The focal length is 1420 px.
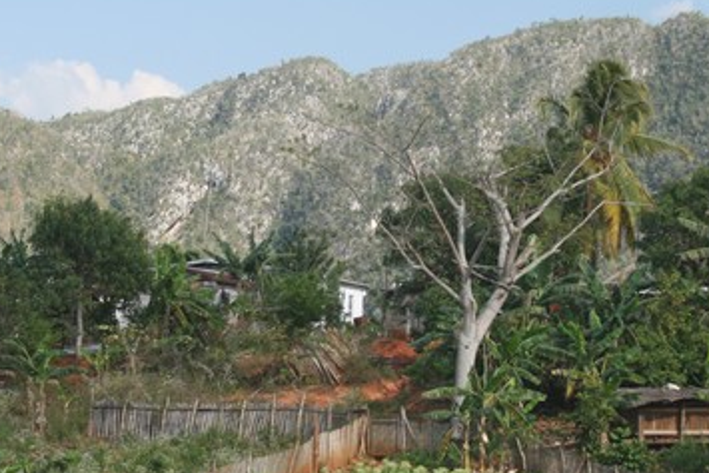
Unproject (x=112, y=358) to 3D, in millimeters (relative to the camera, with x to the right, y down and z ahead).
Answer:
(-7619, 3860, 44996)

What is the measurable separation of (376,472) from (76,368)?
16951 millimetres

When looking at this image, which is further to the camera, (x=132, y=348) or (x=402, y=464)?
(x=132, y=348)

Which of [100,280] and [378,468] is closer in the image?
[378,468]

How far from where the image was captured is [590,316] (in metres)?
36.7

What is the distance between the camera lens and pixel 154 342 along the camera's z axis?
4513cm

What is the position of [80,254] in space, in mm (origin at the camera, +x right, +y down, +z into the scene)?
(-9345, 639, 49036)

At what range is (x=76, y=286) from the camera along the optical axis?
48.2 m

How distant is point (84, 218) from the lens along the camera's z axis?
49.0 metres

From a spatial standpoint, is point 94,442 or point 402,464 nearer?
point 402,464

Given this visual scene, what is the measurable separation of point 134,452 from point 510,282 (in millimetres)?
10195

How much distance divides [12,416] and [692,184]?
2424cm

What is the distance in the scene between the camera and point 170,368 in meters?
44.5

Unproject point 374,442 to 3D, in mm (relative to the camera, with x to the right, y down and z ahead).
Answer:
(481, 4978, 34108)

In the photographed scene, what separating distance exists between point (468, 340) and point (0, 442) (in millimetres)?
11602

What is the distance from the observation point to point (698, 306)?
38.2m

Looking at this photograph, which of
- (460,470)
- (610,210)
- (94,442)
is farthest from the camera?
(610,210)

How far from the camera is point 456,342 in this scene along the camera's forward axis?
38.4 meters

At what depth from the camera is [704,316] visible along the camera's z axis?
124 feet

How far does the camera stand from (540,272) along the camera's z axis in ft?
143

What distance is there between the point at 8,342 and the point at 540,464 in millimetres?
15903

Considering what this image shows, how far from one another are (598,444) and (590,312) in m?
5.40

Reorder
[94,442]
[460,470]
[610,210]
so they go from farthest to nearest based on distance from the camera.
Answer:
[610,210] → [94,442] → [460,470]
